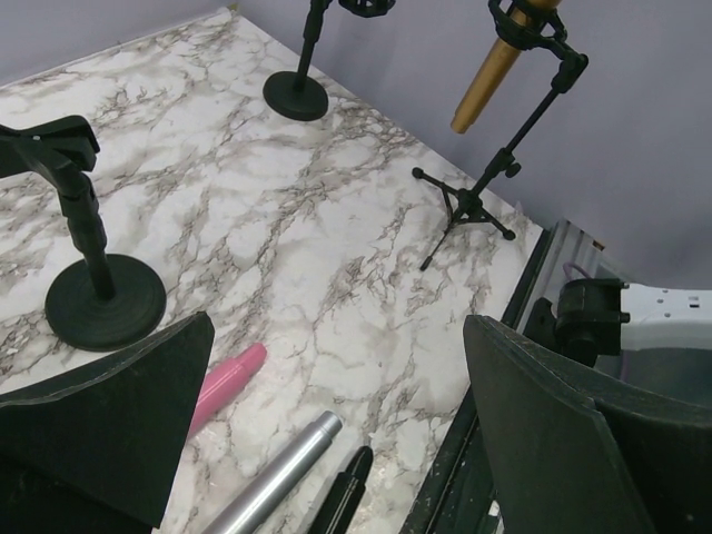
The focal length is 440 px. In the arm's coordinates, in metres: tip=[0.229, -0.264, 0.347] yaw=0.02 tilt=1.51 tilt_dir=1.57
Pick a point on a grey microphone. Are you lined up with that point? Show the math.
Grey microphone: at (278, 478)
Going straight down, the gripper lands at: (246, 487)
Offset right in the image: about 0.027 m
Offset up in the image: about 0.007 m
Image right, in the arm's axes = (cos(yaw), sin(yaw)) = (cos(0.02), sin(0.02)) = (1.000, 0.020)
Image up, in the arm's axes = (-sin(yaw), cos(yaw)) = (-0.020, 1.000)
Move = offset right * image right + offset up * image up = 0.027 * (1.000, 0.020) + 0.007 * (-0.020, 1.000) = (0.027, 0.008) m
Goal = tip + move = (0.229, -0.264) + (0.027, 0.008) = (0.256, -0.256) m
Length of the move = sqrt(0.027^2 + 0.008^2) = 0.028 m
Lined up (within 0.02 m)? 0.028 >= 0.02, so no
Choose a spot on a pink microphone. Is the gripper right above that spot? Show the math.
Pink microphone: at (228, 378)
Going straight down, the gripper lands at: (246, 487)
Offset right in the image: about -0.031 m
Offset up in the image: about 0.095 m
Image right, in the arm's axes = (cos(yaw), sin(yaw)) = (cos(0.02), sin(0.02)) = (1.000, 0.020)
Image up, in the arm's axes = (-sin(yaw), cos(yaw)) = (-0.020, 1.000)
Move = offset right * image right + offset up * image up = -0.031 * (1.000, 0.020) + 0.095 * (-0.020, 1.000) = (-0.033, 0.094) m
Goal = tip + move = (0.229, -0.264) + (-0.033, 0.094) = (0.196, -0.170) m
Length of the move = sqrt((-0.033)^2 + 0.094^2) = 0.100 m
Lined up (within 0.02 m)? 0.100 >= 0.02, so no
